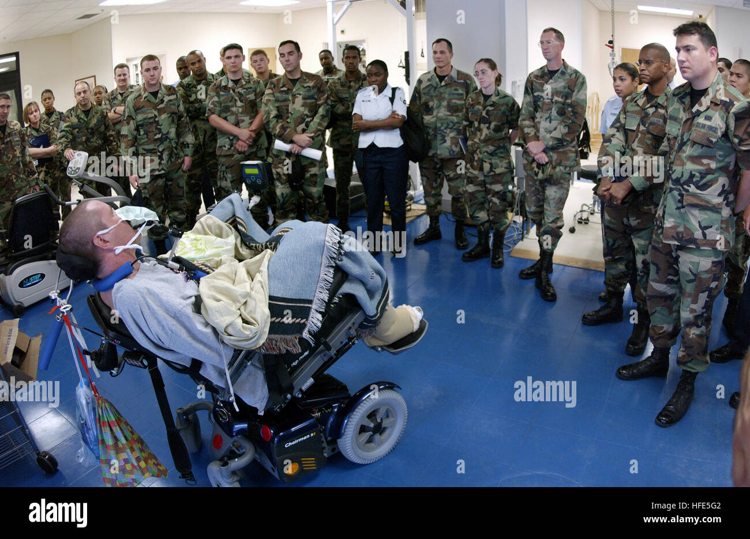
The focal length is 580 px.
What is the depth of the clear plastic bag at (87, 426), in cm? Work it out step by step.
Endpoints: (83, 377), (87, 464)
Real size: about 33.6 cm
Size in pixels = sqrt((87 - 83)^2 + (464 - 377)^2) = 87 px
Distance from the camera = focal length * real size / size in pixels = 580 * 33.6 / 87 = 224.0 cm
